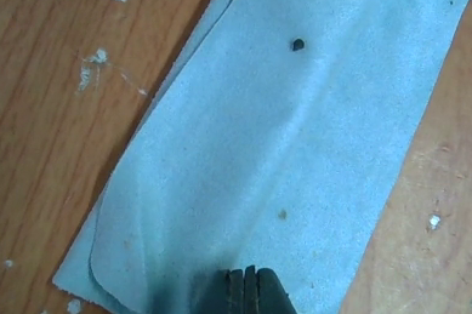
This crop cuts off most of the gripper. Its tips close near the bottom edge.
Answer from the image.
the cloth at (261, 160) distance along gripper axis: 2 cm
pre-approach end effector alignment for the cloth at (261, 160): right by 0 cm / up by 2 cm
